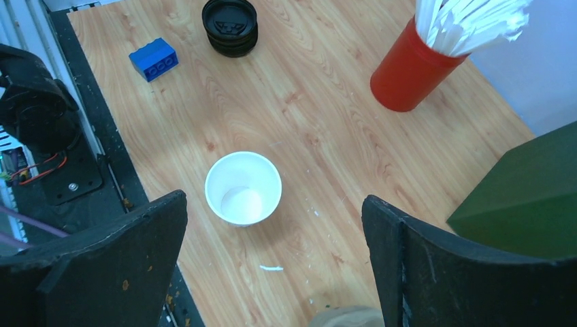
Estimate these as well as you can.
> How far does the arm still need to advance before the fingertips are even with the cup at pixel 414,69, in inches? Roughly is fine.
Roughly 13 inches ahead of the tips.
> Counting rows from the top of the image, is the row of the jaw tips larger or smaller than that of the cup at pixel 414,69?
The row number is larger for the jaw tips.
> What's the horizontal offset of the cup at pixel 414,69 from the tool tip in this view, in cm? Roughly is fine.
About 21 centimetres to the right.
